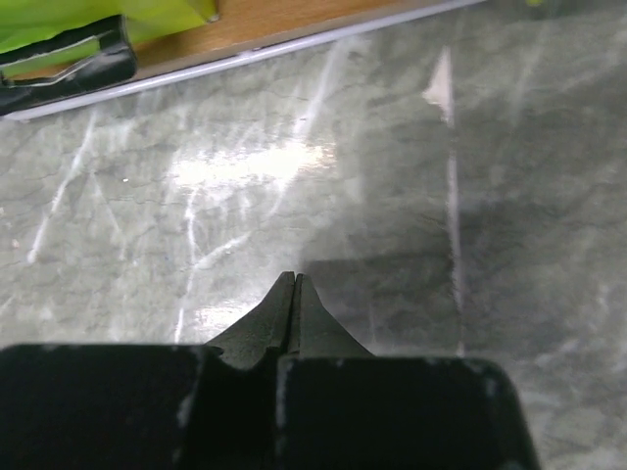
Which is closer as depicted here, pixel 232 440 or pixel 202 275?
pixel 232 440

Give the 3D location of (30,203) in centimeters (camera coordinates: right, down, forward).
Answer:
(-13.0, -1.6, 17.5)

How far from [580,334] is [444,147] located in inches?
3.63

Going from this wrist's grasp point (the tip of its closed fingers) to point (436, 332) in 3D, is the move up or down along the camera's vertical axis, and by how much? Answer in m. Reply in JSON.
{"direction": "down", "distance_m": 0.022}

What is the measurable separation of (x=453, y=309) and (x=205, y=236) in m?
0.108

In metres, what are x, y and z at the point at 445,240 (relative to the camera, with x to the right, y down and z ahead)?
(0.053, 0.001, 0.151)

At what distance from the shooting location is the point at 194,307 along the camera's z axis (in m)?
0.173

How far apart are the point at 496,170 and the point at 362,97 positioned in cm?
5.8

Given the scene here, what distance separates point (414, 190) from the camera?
0.491 feet

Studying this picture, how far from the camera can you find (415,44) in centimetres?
14.0

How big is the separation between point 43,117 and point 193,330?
0.115 meters

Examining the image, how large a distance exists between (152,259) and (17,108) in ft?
0.246

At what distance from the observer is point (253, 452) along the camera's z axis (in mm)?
63

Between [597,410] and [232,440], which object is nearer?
[232,440]

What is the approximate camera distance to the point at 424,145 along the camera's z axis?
0.146 metres

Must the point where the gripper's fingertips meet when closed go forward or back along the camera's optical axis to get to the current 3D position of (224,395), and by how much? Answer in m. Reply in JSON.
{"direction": "back", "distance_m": 0.104}

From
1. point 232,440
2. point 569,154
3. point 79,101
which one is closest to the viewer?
point 232,440

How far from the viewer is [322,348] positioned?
7.9 centimetres

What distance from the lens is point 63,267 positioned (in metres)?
0.179

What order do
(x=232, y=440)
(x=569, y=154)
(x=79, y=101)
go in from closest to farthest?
(x=232, y=440)
(x=569, y=154)
(x=79, y=101)

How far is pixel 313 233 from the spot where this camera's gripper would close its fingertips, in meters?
0.022

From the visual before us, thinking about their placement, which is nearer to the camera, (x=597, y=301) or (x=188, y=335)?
(x=597, y=301)

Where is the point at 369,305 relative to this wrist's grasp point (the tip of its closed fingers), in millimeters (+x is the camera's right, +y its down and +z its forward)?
(30, 11, 12)

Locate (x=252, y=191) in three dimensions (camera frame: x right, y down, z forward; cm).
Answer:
(-2.5, -1.9, 15.9)

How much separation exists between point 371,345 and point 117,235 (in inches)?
4.84

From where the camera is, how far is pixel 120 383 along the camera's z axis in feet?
0.104

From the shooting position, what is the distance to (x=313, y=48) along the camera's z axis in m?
0.145
